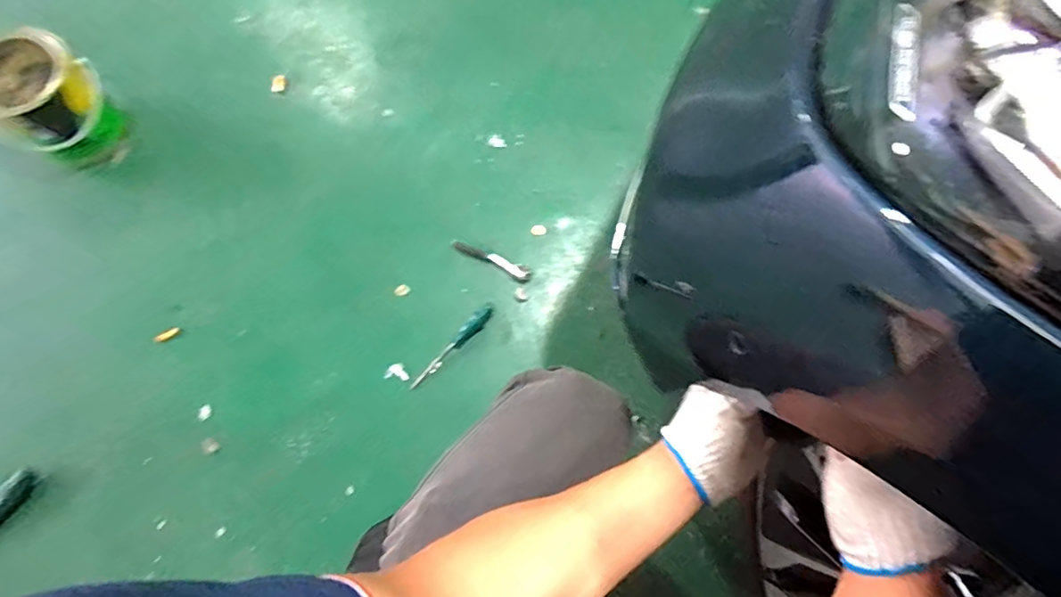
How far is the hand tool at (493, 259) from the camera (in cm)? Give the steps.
Edge pixels: (454, 241), (530, 279)
Physical size across the view ~ 14.7 cm
Size in pixels = sqrt((530 - 454)**2 + (279 - 241)**2) = 85 px
Focal length ~ 530 px
Distance = focal length * physical size / size in pixels = 530 * 14.7 / 85 = 91.7 cm
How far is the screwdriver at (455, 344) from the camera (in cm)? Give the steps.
Edge pixels: (491, 305), (416, 388)
Physical size across the view ~ 18.4 cm
Size in pixels = sqrt((491 - 416)**2 + (388 - 305)**2) = 112 px
Distance = focal length * physical size / size in pixels = 530 * 18.4 / 112 = 87.1 cm
